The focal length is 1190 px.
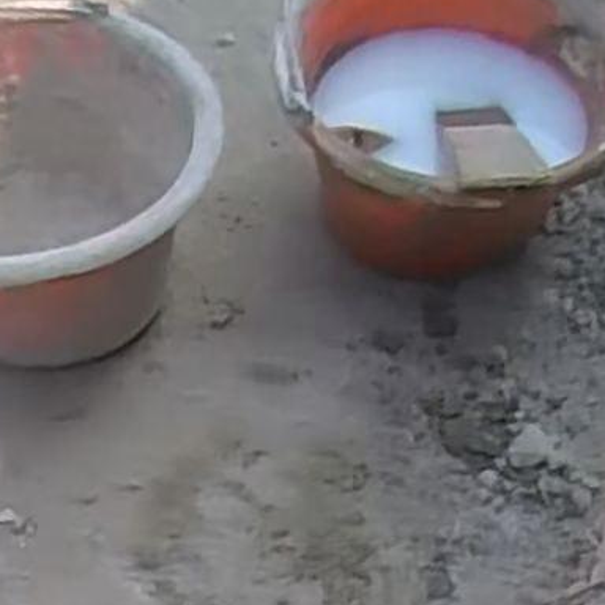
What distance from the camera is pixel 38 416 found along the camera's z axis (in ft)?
2.560

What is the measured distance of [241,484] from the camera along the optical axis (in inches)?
29.99

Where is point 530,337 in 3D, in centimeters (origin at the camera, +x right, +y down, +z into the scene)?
(15.9, 2.5, 84.8)

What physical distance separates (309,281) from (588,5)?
10.91 inches

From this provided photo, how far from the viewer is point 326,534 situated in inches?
29.35

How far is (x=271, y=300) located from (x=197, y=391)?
0.094 m

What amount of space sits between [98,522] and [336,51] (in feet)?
1.245

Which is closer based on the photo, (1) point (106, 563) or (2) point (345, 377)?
(1) point (106, 563)

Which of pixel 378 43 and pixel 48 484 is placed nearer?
pixel 48 484

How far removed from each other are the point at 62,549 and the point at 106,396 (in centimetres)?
10.9

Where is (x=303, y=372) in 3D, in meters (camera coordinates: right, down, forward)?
(0.000, 0.048, 0.810)

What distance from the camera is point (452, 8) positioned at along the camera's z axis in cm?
87.6

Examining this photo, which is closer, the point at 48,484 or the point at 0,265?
the point at 0,265

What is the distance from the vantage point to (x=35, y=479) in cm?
75.4

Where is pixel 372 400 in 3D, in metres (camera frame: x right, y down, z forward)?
(0.047, 0.066, 0.805)

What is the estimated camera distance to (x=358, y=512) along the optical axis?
0.761 meters

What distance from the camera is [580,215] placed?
0.913 m

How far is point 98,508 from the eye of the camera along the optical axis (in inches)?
29.59

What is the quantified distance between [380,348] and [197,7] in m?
0.392

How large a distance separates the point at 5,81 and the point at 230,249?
0.199m

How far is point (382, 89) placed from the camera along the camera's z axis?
922mm

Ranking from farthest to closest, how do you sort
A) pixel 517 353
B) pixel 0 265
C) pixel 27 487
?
pixel 517 353 → pixel 27 487 → pixel 0 265

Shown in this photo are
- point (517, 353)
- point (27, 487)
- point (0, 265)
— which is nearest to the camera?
point (0, 265)
